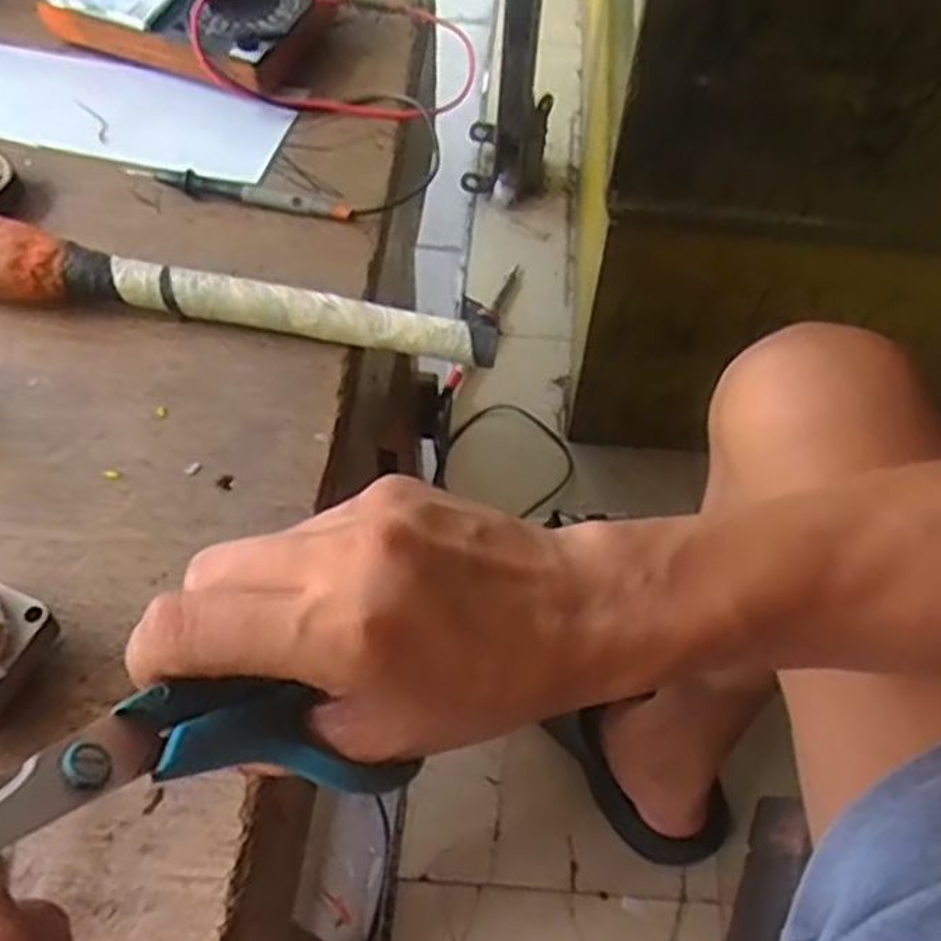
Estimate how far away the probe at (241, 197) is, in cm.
47.6
